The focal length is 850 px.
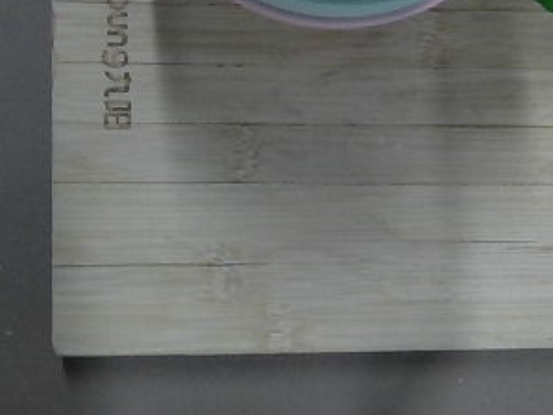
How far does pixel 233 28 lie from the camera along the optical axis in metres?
0.32

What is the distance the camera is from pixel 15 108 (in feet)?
1.11

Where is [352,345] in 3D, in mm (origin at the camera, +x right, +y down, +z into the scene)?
(29, 53, 325)

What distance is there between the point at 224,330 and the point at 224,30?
11.3 cm

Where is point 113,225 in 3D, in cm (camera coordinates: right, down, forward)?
(-6.0, 0.7, 32.2)

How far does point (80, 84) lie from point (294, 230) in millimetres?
97

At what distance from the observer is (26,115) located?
1.106 feet

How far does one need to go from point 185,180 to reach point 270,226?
36 mm

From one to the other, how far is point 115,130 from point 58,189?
0.100 ft

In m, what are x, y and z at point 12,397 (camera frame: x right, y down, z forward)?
(-0.102, 0.073, 0.337)

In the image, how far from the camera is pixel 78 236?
32.2 cm

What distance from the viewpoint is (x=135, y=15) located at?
1.059 ft

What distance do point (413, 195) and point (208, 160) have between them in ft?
0.26

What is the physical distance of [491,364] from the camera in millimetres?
340

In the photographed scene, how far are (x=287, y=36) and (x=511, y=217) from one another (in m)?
0.11

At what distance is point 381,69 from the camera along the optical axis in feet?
1.07

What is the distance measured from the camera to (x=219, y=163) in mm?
323

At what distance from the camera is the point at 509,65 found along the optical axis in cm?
32.6
